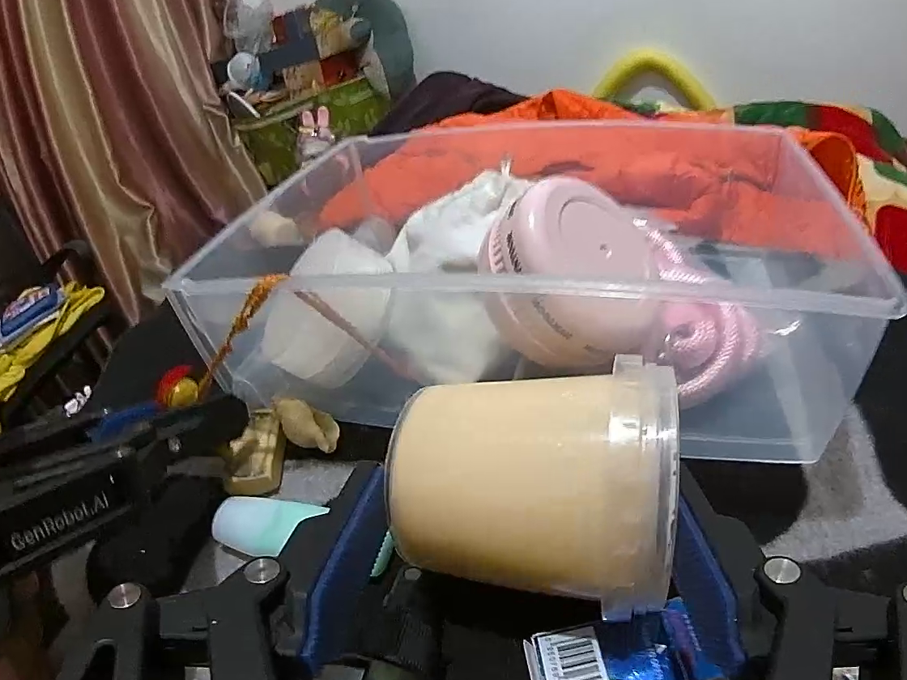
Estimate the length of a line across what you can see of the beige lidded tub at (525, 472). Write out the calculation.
Physical span ≈ 5.1 cm
Edge pixels: (532, 380), (532, 592)
Span in the image = 592 - 380 = 212 px
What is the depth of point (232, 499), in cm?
16.0
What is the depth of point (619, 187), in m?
0.26
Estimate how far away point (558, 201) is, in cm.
15.4
